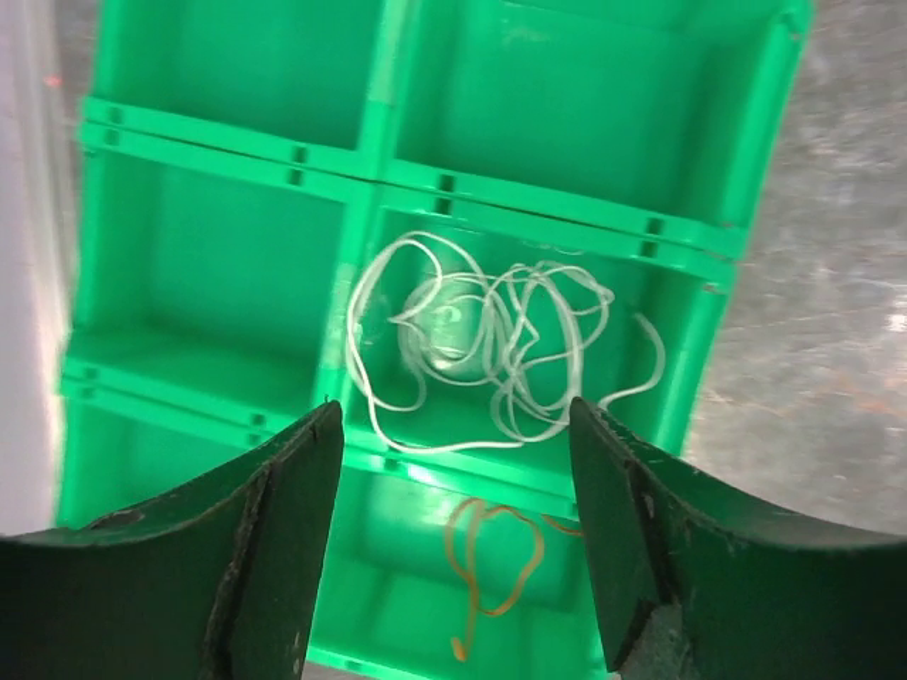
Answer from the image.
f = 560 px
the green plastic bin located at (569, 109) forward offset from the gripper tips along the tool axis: 20.5cm.
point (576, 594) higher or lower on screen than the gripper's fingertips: Lower.
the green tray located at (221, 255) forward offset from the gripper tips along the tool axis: 17.1cm.
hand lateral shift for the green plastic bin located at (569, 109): 6.1cm to the right.
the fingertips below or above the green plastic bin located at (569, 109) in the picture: Below.
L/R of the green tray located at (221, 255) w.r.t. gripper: Left.
